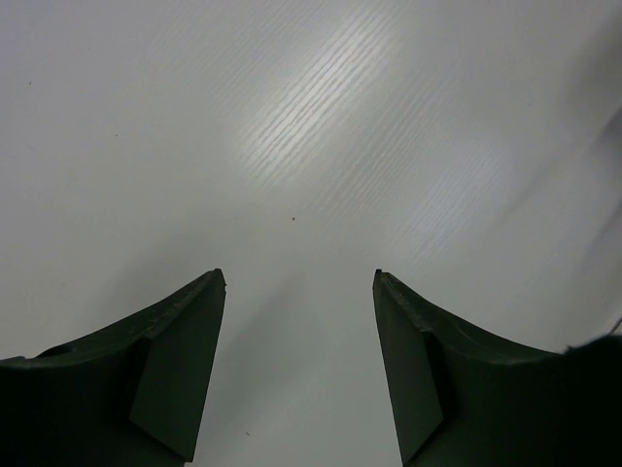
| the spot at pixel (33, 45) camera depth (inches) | 9 |
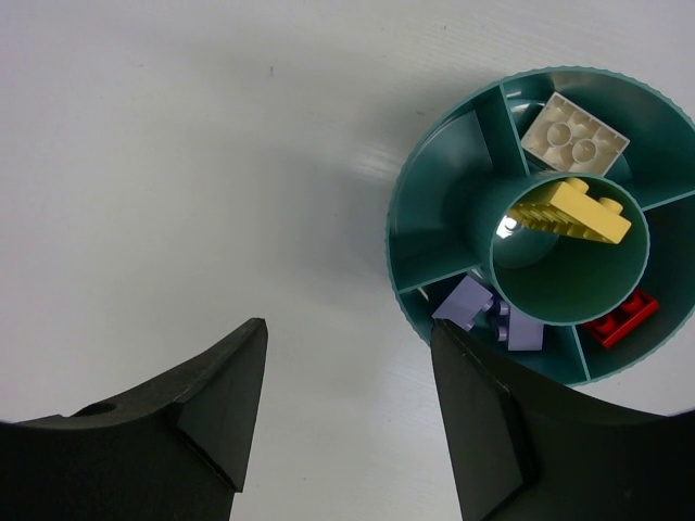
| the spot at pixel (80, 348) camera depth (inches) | 13 |
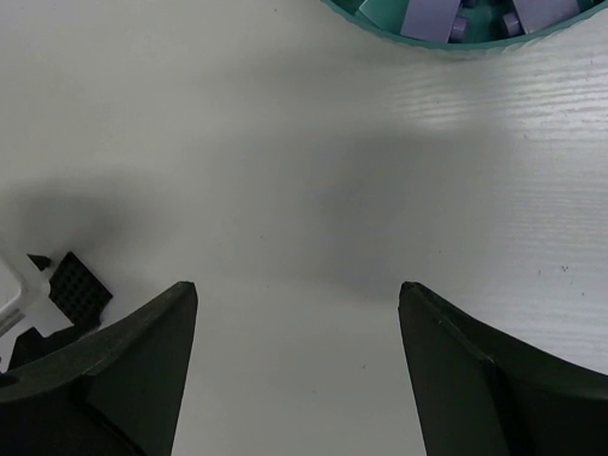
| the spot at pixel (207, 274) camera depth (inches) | 13 |
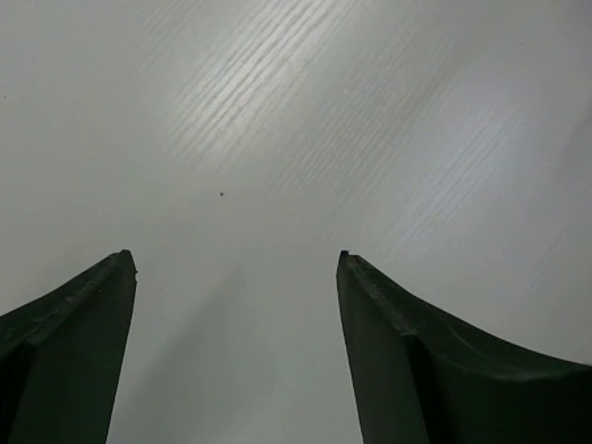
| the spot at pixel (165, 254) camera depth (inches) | 11 |
